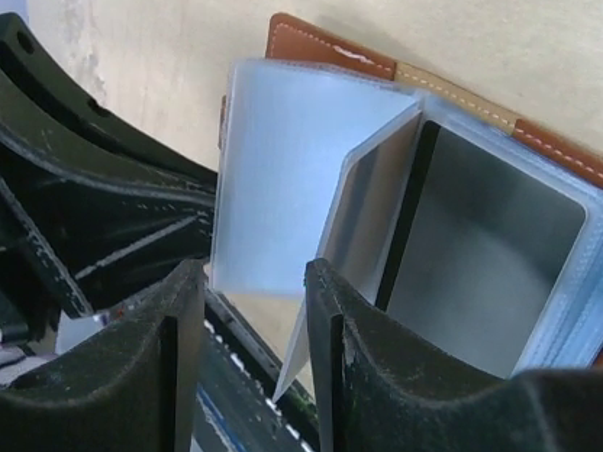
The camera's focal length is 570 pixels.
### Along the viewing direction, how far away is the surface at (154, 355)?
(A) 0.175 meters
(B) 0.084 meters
B

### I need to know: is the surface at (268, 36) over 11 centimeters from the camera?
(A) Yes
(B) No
A

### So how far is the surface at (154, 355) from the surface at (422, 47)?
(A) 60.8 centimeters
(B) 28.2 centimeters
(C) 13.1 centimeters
C

